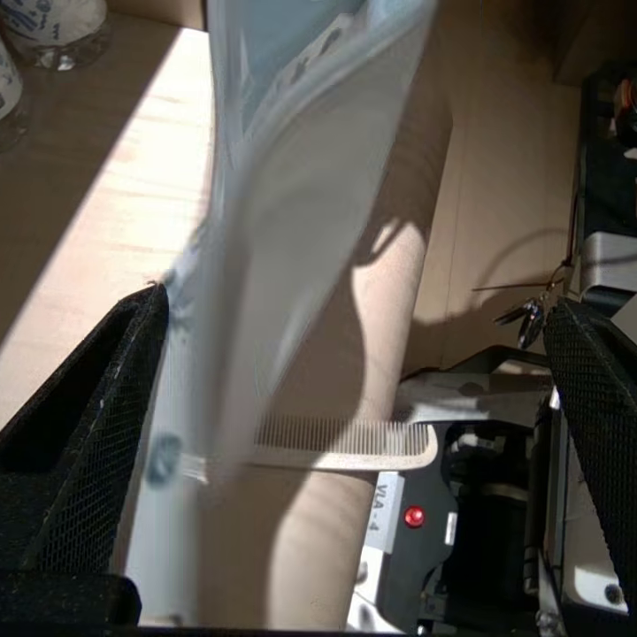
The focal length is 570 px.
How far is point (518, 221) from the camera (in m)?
1.289
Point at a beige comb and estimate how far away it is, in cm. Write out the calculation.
Location: (300, 441)
Endpoints: (343, 470), (346, 418)
Apparent size = √((346 - 343)² + (470 - 418)²) = 52 px
True size ≈ 2.6 cm
Distance from the camera = focal length × true size / apparent size = 570 × 2.6 / 52 = 28.5 cm
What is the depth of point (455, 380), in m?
0.867
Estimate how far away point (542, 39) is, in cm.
152.4
